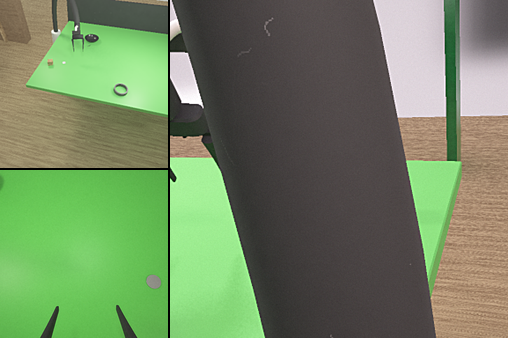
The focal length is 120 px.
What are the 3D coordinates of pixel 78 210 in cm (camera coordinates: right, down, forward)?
(-1.3, -10.1, 28.4)

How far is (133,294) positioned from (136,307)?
2.1 centimetres

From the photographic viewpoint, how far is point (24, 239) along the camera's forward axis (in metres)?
0.277

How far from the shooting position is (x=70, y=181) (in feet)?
1.032

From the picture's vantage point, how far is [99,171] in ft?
1.029

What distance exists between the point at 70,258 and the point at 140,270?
0.137 meters

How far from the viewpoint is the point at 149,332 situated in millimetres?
197

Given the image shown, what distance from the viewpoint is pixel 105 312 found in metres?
0.213

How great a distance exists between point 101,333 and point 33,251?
205 millimetres

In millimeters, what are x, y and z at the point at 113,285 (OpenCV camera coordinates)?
(55, 58, 225)

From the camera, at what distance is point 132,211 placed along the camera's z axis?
26.7 centimetres

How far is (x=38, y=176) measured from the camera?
13.08 inches

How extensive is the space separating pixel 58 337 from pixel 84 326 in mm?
49

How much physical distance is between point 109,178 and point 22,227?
0.798ft

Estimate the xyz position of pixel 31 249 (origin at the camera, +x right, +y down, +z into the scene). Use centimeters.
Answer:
(-11.3, -1.0, 26.7)

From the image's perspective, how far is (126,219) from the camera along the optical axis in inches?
10.34

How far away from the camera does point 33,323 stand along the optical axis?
220mm
